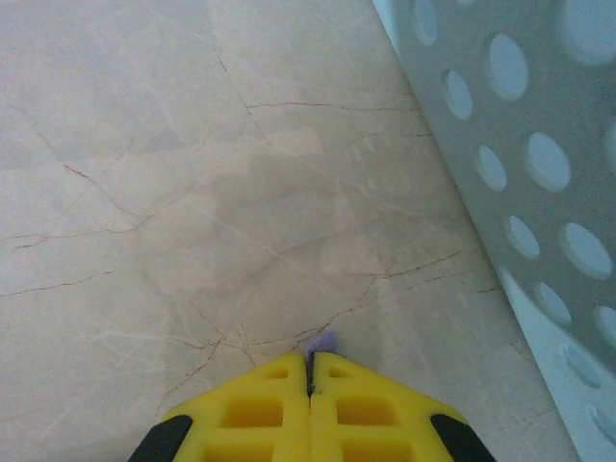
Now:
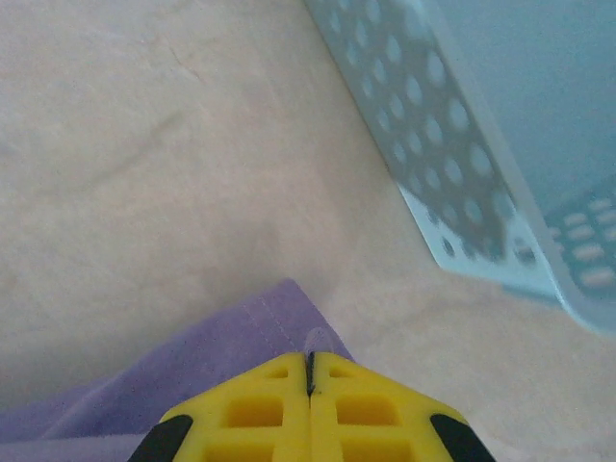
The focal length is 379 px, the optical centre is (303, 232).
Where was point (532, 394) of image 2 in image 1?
out of view
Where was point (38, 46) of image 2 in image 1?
[19, 371]
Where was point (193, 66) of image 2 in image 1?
hidden
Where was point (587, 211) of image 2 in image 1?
out of view
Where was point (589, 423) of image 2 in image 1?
out of view
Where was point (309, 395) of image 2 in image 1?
on the gripper
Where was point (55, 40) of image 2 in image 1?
[48, 358]
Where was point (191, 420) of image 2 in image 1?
on the gripper
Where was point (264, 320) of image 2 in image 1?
out of view
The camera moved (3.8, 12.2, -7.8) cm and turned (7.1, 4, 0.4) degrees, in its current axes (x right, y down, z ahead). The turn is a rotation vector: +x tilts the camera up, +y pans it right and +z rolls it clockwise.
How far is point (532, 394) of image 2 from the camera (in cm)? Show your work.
In image 1: out of view, so can't triangulate
Estimated depth ≈ 18.7 cm
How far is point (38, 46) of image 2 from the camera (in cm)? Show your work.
In image 1: (19, 371)
Lens distortion: small
Without the rotation = (19, 371) rotated by (-7.1, -4, -0.4) degrees = (-42, 440)
Disparity in y = 440 - 46 = 394 px
Pixels from centre = 440 - 232 = 208 px
Depth = (focal length * move down - pixels from centre * move ahead) / disparity = (379 * 12.2 - 208 * (-7.8)) / 394 = (4623.8 - (-1622.4)) / 394 = 6246.2 / 394 = 15.9 cm
